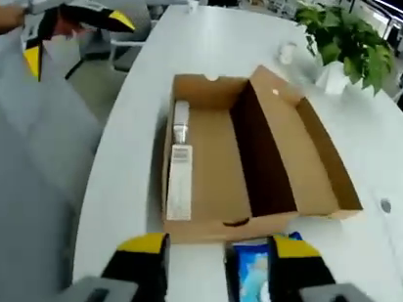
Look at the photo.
[request] Distance of the pack seen at (254, 289) relative to point (304, 41)?
[reply] 128.0 cm
[request] Along the viewing direction, how far away is the white label strip seen at (180, 166)?
[reply] 27.6 cm
[request] Checking: how far is the white label strip seen at (180, 166) from the box seen at (230, 162)?
[reply] 11.8 cm
[request] Along the viewing direction, how far away is the pack seen at (254, 289)?
[reply] 20.2 cm
